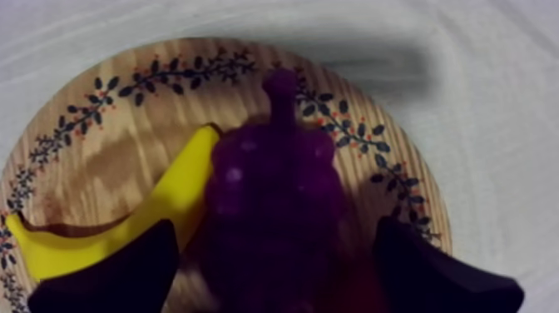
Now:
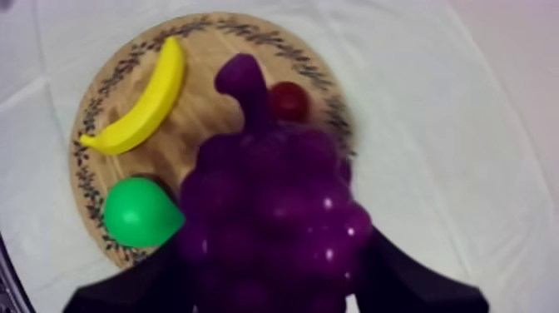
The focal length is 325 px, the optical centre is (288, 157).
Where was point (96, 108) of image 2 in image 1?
[26, 186]
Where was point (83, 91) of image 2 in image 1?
[13, 140]
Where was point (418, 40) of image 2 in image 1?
out of view
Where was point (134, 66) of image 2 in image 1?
[91, 123]
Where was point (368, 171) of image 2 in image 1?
out of view
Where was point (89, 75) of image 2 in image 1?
[24, 112]
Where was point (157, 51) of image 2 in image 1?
[137, 106]
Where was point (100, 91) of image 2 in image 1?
[32, 157]
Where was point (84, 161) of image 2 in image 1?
[9, 264]
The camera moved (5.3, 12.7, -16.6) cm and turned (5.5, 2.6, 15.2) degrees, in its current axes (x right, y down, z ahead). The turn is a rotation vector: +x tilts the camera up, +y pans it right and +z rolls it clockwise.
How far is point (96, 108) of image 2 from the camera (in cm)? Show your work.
In image 1: (26, 186)
Lens distortion: too large to triangulate
Depth by eye: about 30.5 cm
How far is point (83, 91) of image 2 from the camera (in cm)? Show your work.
In image 1: (13, 140)
Lens distortion: too large to triangulate
Depth by eye: about 31.1 cm
